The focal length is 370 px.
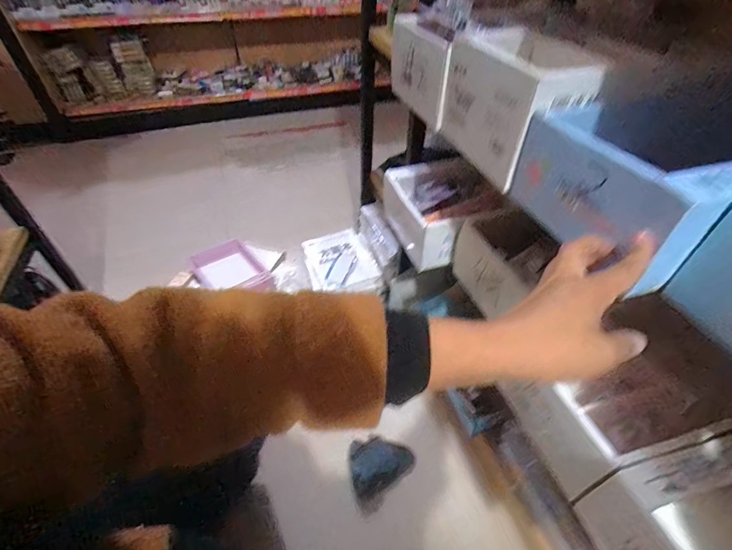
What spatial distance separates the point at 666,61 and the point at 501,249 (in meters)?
0.31

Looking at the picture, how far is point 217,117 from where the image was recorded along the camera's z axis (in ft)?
6.73

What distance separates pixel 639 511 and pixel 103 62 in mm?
2274

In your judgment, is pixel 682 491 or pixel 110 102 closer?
pixel 682 491

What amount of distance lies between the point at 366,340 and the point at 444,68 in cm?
42.8

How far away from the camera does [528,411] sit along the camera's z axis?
448 mm

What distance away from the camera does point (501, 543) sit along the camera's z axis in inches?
30.76

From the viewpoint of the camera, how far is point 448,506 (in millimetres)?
845

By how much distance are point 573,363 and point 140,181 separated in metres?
2.10

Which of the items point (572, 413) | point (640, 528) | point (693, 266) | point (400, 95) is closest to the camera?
point (693, 266)

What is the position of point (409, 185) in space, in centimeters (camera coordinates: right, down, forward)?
(8.4, -17.5, 72.1)

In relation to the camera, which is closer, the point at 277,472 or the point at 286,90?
the point at 277,472

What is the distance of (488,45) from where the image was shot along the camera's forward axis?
41.5cm

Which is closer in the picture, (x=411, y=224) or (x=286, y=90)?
(x=411, y=224)

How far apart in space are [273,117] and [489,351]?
7.017 feet

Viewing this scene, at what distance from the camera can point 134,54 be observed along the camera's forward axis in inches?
63.20

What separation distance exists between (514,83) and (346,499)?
0.83 meters

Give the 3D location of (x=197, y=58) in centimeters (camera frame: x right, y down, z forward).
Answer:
(-79.5, -101.8, 173.8)

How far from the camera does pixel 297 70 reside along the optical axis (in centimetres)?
228.7

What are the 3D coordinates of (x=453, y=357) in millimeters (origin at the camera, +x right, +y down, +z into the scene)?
(59, 56, 249)

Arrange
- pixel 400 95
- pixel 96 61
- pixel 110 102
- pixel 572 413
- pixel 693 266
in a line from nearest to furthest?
pixel 693 266 → pixel 572 413 → pixel 400 95 → pixel 96 61 → pixel 110 102

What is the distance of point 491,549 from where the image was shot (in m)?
0.78

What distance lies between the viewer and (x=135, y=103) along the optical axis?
6.200ft
